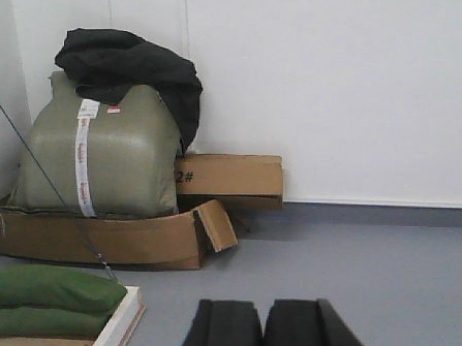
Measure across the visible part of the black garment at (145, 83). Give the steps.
Actual span ≈ 60.6 cm
Edges: (64, 41), (198, 111)
Span in pixels = sqrt((198 - 64)^2 + (111 - 41)^2) = 151 px
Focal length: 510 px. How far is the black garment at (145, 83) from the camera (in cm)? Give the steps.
Depth = focal length * actual span / span in pixels = 510 * 60.6 / 151 = 204.7 cm
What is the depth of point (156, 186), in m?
1.94
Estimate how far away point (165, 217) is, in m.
1.95
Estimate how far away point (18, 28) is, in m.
2.33
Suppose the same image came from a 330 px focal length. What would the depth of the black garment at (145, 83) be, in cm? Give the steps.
Depth = focal length * actual span / span in pixels = 330 * 60.6 / 151 = 132.4 cm
